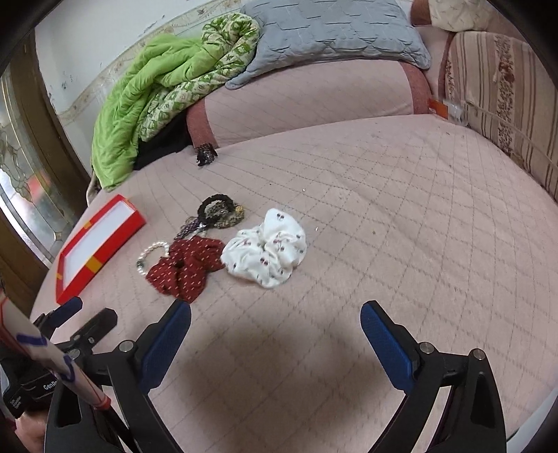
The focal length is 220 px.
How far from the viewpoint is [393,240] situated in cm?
20.7

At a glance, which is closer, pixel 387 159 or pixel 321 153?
pixel 387 159

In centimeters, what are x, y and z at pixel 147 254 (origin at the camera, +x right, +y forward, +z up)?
(-20.8, 30.5, -2.1)

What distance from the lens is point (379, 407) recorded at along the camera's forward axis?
0.345 feet

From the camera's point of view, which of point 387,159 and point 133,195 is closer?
point 387,159

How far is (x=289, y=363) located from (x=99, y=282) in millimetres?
359

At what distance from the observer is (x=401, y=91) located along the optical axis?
1.435 feet

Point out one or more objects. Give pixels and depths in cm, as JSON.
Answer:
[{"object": "white scrunchie", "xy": [267, 253], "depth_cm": 19.6}]

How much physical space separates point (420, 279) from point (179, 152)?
751mm

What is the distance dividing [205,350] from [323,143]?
1.396ft

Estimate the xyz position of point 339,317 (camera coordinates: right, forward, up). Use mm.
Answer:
(54, 168, -64)

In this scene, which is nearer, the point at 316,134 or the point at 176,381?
the point at 176,381

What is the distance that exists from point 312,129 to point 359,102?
0.18m

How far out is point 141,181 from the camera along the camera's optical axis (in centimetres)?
55.8

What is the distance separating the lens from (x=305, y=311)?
180 millimetres

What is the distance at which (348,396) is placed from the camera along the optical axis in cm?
11.9

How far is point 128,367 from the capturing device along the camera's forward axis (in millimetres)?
52

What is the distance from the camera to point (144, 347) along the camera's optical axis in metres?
0.07
